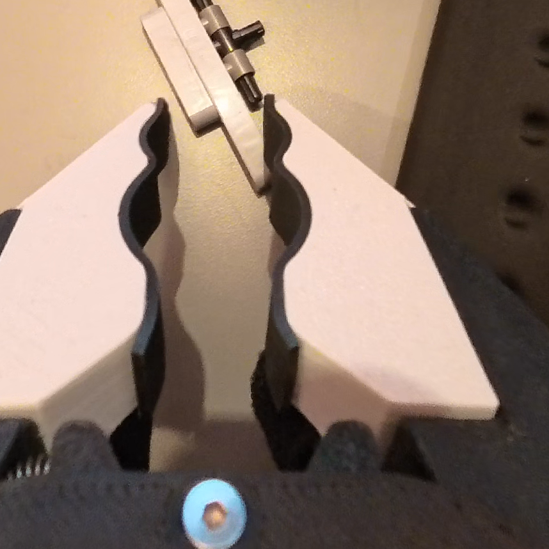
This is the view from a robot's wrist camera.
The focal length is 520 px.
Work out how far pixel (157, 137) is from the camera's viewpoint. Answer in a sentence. Pixel (157, 137) appears at a camera distance of 0.114 metres.
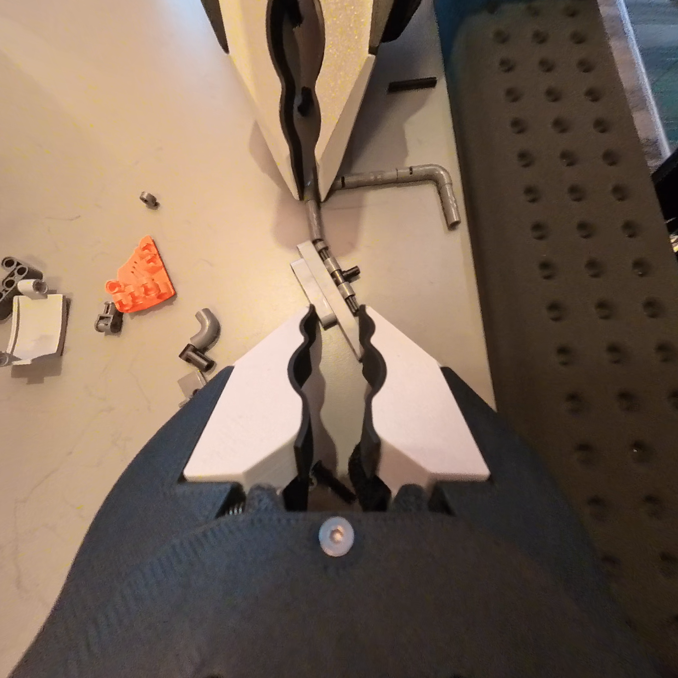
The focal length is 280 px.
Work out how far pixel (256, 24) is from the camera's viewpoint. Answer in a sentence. Pixel (256, 24) appears at a camera distance of 0.115 metres.
